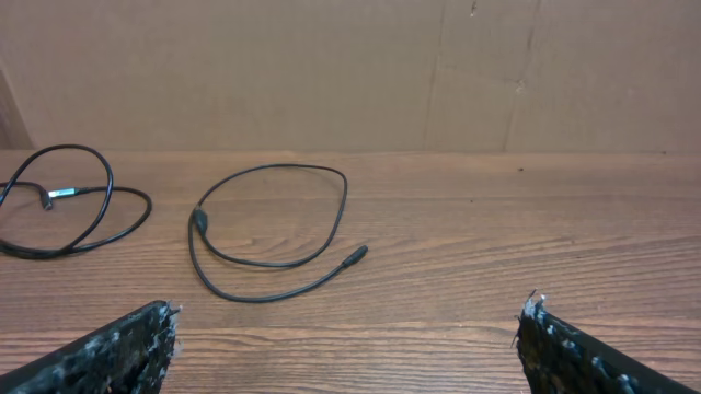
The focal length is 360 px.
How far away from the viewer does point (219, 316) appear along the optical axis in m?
0.303

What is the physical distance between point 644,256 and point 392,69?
41.2 centimetres

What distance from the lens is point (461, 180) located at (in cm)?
53.8

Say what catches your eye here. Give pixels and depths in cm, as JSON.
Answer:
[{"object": "cardboard wall", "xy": [328, 66], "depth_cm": 55.6}]

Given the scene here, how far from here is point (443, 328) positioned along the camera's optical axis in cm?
29.9

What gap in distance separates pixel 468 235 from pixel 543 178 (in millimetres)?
221

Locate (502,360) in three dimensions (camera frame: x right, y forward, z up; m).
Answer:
(0.116, 0.274, -0.126)

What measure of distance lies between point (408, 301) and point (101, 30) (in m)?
0.573

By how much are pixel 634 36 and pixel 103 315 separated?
79.2 cm

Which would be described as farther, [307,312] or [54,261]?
[54,261]

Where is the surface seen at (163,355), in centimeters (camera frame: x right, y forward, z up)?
(-4.8, 9.0, -4.0)

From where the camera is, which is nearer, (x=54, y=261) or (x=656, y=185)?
(x=54, y=261)

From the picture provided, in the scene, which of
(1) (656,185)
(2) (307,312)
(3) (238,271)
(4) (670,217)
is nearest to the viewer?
(2) (307,312)

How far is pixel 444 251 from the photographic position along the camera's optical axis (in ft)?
1.279

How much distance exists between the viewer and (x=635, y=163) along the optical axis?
1.983 feet

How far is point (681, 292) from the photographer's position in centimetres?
34.2

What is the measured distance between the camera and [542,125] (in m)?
0.619

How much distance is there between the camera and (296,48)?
542 mm
